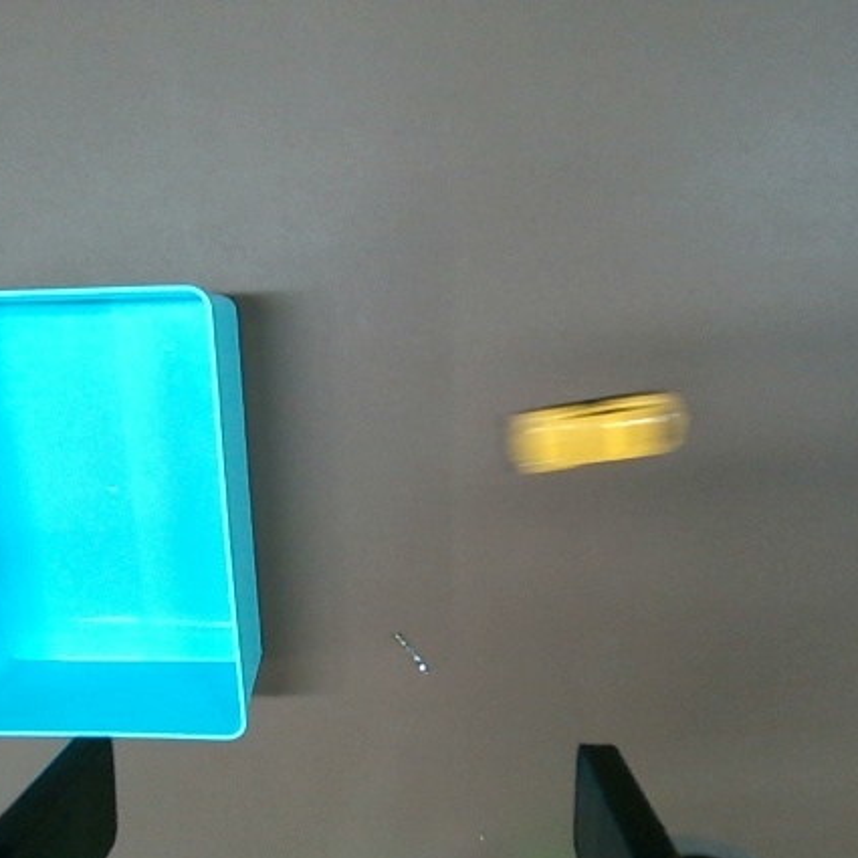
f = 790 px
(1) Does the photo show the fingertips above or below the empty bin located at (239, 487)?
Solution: Below
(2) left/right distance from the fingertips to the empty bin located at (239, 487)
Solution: 9.8 cm to the left
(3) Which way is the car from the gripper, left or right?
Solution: Right
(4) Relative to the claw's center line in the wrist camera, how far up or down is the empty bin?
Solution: 3.3 cm up
